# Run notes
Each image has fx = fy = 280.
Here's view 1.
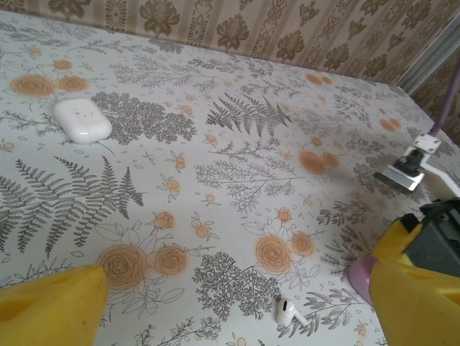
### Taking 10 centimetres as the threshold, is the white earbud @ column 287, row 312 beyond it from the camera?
Yes

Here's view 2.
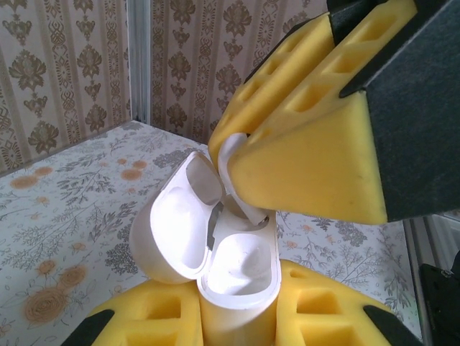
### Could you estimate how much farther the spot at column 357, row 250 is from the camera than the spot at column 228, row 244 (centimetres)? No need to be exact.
40

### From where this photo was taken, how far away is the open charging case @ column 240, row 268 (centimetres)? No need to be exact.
8

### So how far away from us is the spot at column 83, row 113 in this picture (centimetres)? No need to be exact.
67

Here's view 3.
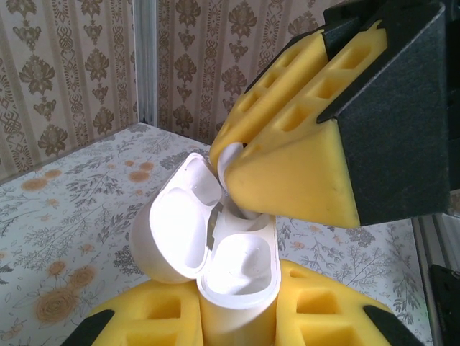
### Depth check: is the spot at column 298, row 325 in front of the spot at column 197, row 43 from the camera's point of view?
Yes

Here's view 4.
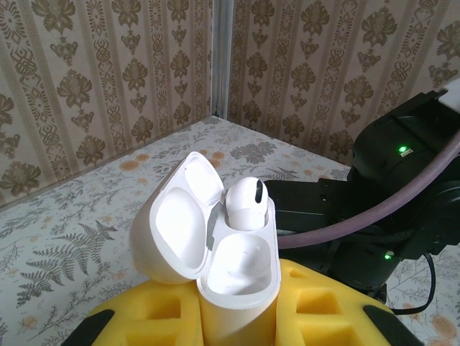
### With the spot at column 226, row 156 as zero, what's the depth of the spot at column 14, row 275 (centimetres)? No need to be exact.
-29

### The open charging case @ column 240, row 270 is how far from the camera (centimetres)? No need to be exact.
8

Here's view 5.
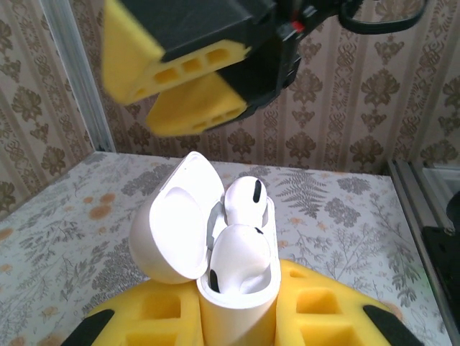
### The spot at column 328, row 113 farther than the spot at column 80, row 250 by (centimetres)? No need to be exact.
15

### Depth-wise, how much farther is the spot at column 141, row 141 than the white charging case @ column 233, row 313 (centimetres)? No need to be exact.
70

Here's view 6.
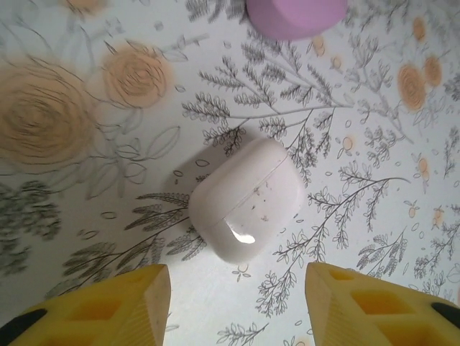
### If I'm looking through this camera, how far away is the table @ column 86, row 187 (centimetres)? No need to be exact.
11

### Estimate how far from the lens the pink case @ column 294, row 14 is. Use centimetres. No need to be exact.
14

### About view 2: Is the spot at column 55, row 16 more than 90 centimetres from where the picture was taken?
No

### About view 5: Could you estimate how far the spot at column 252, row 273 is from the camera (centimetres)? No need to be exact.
7

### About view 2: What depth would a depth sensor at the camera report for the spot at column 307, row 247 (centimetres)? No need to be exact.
47

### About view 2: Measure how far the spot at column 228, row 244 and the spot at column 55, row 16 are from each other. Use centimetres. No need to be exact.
65

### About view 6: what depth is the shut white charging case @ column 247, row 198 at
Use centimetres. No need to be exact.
12

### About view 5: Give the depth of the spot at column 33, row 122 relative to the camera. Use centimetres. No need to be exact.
60

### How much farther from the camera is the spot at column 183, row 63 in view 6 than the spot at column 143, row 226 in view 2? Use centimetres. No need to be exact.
7

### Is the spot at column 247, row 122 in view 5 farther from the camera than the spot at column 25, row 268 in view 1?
Yes

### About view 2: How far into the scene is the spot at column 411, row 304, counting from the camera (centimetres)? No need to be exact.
40

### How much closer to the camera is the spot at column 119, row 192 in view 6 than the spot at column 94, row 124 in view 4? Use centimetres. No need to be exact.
48

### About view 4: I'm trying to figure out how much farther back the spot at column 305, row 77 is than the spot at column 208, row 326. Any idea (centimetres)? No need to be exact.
64

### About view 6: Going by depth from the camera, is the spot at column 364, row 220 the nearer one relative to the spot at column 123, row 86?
No

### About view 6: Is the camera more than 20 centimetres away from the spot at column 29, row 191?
No

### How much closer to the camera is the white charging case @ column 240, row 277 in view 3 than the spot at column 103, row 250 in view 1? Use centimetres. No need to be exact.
16

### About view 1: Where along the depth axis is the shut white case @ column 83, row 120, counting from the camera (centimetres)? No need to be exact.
29

